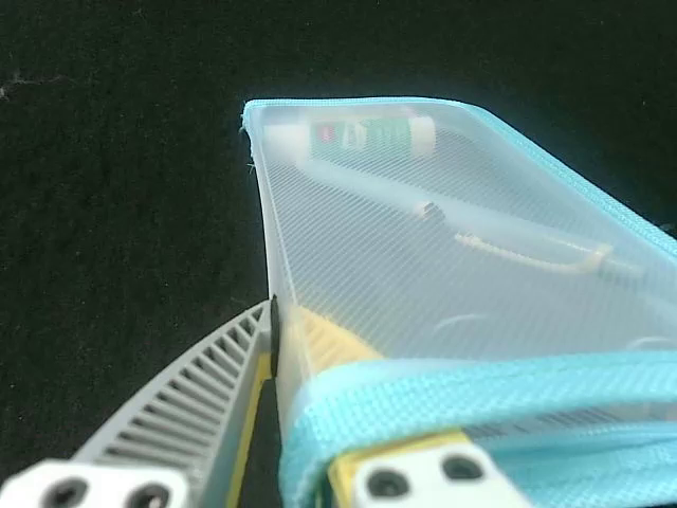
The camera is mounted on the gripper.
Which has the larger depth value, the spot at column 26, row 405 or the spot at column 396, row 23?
the spot at column 396, row 23
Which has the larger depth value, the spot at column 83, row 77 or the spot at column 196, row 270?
the spot at column 83, row 77
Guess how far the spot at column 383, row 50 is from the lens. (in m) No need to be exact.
0.30 meters
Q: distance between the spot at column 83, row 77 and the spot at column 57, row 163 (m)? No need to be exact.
0.06 meters
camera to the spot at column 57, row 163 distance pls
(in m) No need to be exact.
0.26 meters
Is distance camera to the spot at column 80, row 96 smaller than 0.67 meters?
yes
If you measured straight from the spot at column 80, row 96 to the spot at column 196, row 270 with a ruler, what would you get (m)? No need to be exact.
0.13 meters
